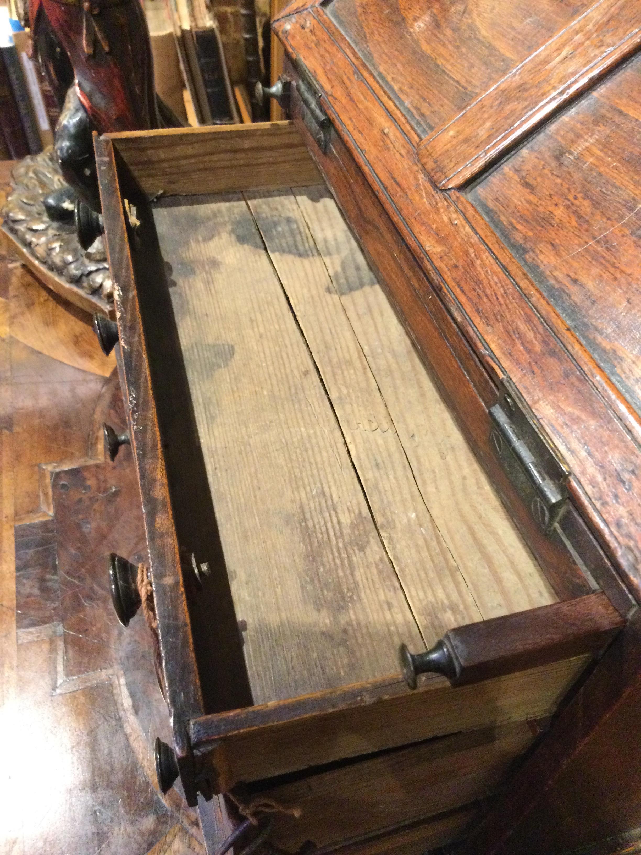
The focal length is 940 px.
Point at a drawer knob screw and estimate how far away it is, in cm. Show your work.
Location: (124, 588)
Endpoints: (119, 555), (128, 624)
Span in the image = √((128 − 119)² + (624 − 555)²) = 70 px
Real span ≈ 2.8 cm
Depth = focal length × real span ÷ span in the image = 940 × 2.8 ÷ 70 = 37.6 cm
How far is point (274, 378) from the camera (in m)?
0.498
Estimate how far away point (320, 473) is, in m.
0.457
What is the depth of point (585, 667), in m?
0.358
